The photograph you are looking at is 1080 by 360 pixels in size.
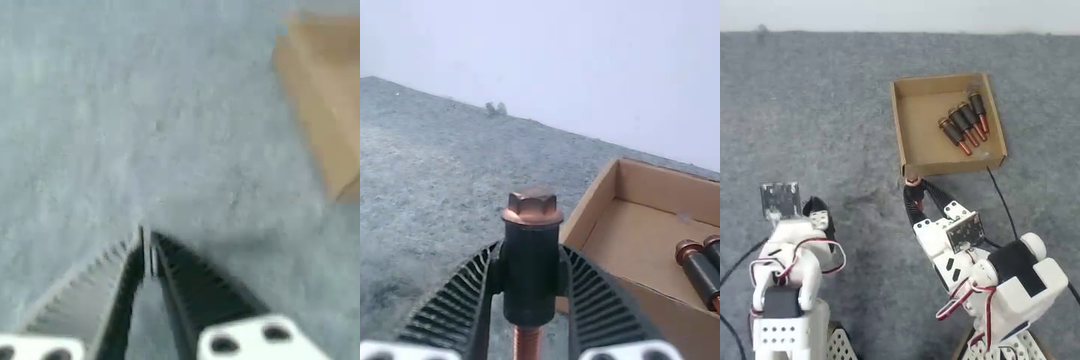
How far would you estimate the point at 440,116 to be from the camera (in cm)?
48.2

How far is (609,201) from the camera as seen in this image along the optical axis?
0.30 metres

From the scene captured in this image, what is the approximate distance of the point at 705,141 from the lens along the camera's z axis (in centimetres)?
39.1

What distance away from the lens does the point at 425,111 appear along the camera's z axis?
493 mm

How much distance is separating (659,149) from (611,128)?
0.220 ft

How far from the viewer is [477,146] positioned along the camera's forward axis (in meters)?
0.40

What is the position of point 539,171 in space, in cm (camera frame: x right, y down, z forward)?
(0.0, -0.9, 35.8)

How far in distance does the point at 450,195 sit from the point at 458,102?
0.944 feet

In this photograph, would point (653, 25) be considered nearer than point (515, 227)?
No

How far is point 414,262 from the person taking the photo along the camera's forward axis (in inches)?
8.89

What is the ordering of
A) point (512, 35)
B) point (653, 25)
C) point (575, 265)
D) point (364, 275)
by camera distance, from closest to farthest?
point (575, 265)
point (364, 275)
point (653, 25)
point (512, 35)

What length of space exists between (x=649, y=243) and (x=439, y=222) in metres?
0.16

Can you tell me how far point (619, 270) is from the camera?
232 mm

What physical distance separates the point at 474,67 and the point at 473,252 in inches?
14.25

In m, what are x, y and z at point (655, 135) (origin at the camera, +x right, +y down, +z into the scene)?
(0.144, -0.056, 0.418)

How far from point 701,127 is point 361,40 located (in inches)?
23.24

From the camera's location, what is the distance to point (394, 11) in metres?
0.56

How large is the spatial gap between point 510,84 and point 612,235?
0.31 metres

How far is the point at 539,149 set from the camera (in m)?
0.41

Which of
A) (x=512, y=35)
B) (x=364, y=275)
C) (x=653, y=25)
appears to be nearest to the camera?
(x=364, y=275)

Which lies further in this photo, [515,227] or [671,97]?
[671,97]

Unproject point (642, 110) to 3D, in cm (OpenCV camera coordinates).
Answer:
(12.7, -8.7, 41.5)

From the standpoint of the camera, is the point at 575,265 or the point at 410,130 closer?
the point at 575,265
